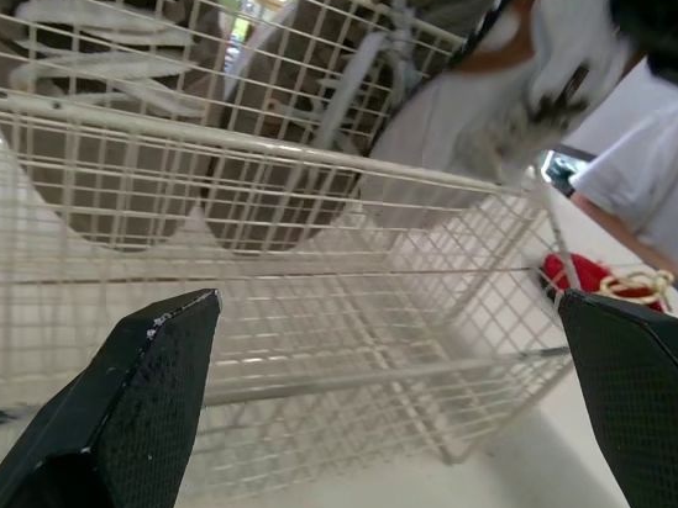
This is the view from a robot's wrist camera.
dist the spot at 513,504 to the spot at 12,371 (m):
0.244
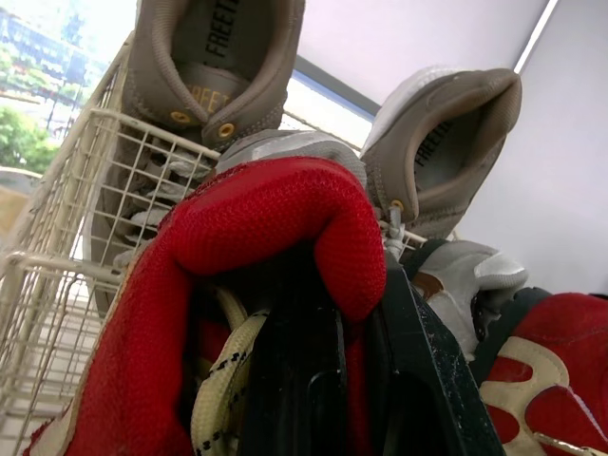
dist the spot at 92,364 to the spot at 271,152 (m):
0.095
